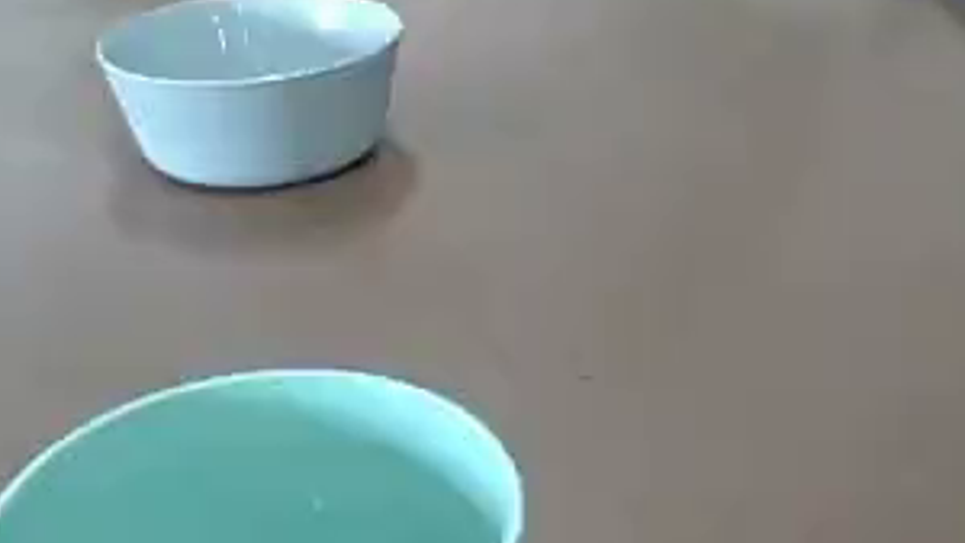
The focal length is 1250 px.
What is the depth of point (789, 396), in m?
0.35
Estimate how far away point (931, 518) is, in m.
0.30
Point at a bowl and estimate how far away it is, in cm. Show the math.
Pixel: (255, 88)
Endpoints: (114, 89), (390, 89)
Apparent size = 390 − 114 = 276 px
Actual size ≈ 10.2 cm
Depth = focal length × actual size / apparent size = 1250 × 10.2 / 276 = 46.2 cm
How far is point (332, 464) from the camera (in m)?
0.21
